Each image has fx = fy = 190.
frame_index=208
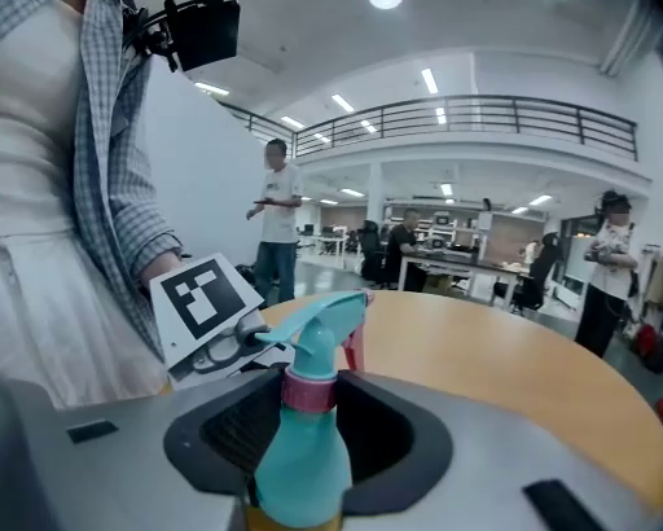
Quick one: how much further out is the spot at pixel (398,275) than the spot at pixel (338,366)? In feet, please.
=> About 6.8 feet.
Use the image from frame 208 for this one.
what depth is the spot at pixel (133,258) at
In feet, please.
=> Estimated at 0.6 feet.
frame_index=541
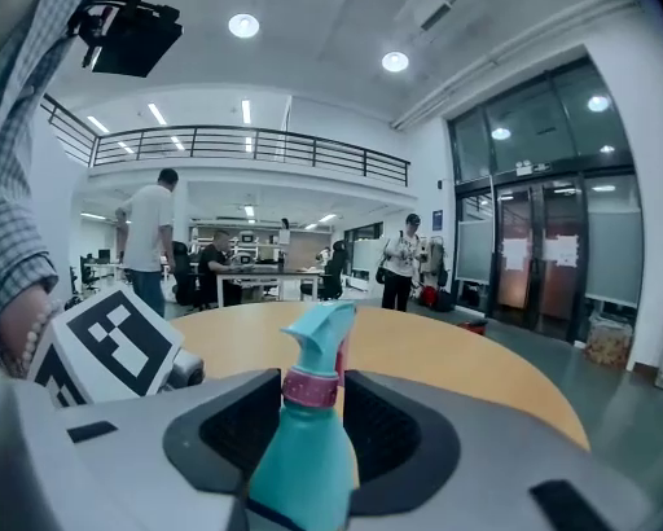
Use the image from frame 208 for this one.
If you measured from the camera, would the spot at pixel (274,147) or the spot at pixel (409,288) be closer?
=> Should be the spot at pixel (274,147).
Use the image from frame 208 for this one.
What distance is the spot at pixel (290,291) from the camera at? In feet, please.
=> Maybe 5.9 feet.
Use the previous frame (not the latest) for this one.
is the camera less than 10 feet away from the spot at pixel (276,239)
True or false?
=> True
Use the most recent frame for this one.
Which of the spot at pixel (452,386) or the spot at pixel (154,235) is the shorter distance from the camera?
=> Going with the spot at pixel (452,386).
